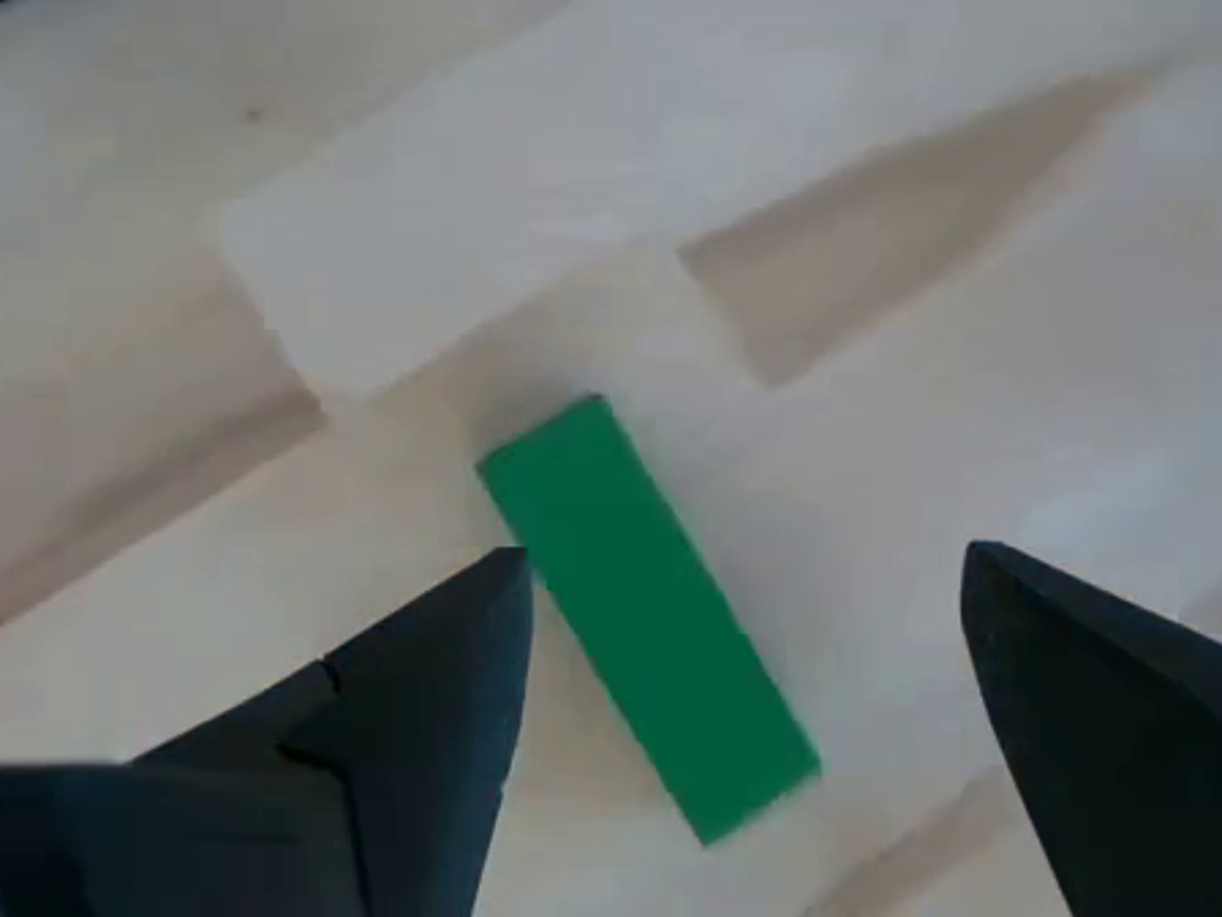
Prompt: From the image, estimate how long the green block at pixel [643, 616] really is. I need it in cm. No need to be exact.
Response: 8 centimeters

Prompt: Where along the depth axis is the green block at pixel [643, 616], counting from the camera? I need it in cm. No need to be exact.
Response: 15 centimeters

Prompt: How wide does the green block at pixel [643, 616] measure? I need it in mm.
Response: 24 millimeters

